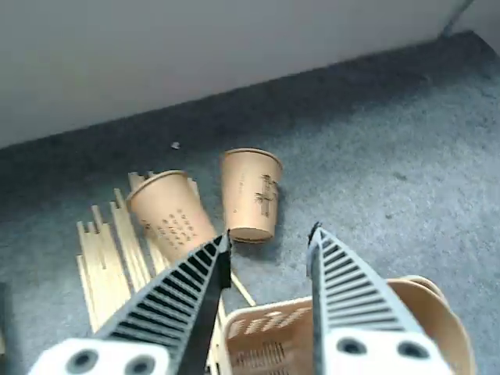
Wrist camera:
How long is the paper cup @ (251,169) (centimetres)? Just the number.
10.7
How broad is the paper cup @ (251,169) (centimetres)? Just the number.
6.2
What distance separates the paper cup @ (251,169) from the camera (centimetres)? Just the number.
39.2
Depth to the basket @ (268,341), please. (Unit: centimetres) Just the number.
36.1
